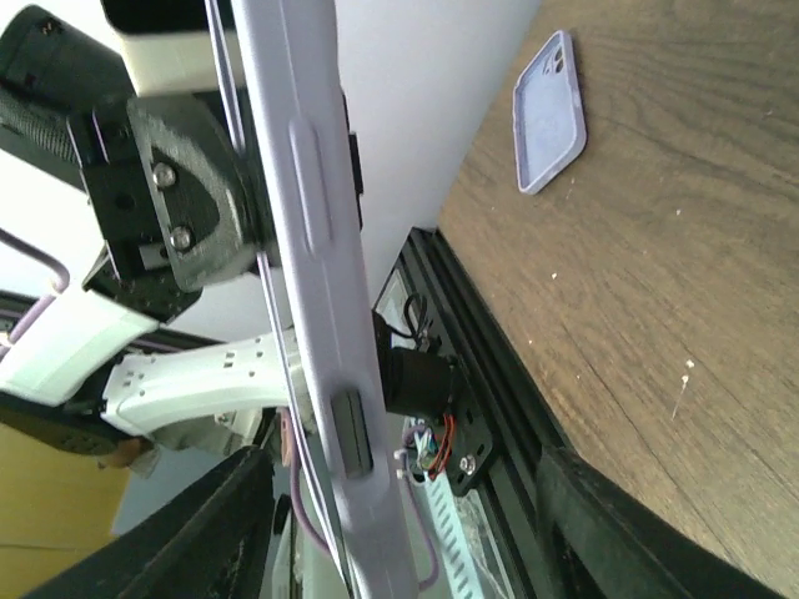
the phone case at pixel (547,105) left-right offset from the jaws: 131 millimeters to the right
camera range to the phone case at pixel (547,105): 443 millimeters
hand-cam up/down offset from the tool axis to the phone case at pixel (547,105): 45 millimeters up
